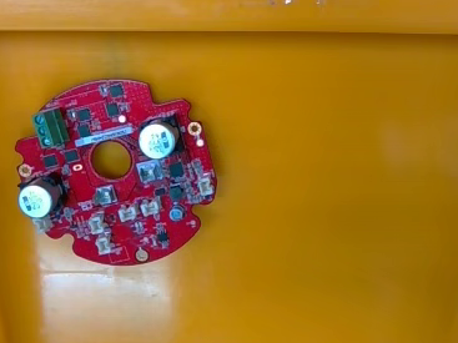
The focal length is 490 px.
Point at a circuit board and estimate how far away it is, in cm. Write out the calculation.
Pixel: (114, 172)
Edges: (20, 179), (213, 166)
Apparent size = sqrt((213 - 20)**2 + (179 - 166)**2) = 193 px
Real size ~ 9.2 cm
Depth = focal length * real size / apparent size = 490 * 9.2 / 193 = 23.4 cm
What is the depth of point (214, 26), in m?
0.151
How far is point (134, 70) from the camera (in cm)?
22.3
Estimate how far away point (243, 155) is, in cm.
24.0
